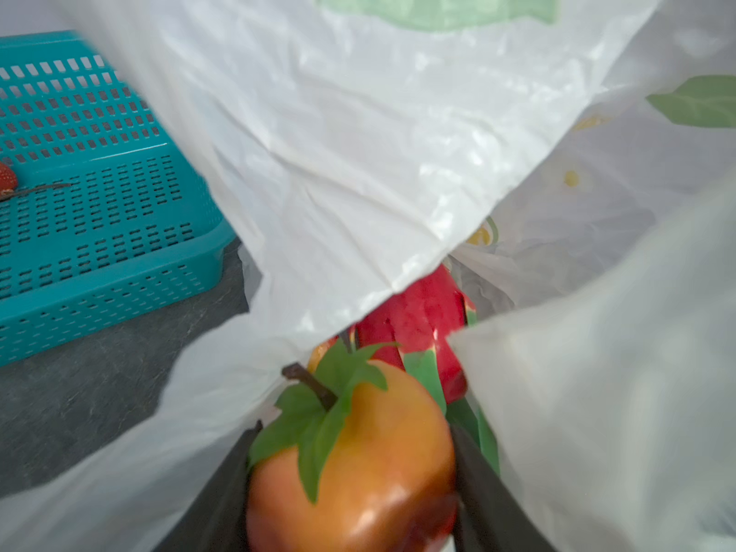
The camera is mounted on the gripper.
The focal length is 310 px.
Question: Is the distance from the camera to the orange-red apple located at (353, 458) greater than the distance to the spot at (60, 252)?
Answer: No

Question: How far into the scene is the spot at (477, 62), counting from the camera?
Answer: 6 cm

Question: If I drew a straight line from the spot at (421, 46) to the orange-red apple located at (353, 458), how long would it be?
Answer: 8 cm

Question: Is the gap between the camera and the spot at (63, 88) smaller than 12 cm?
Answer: No

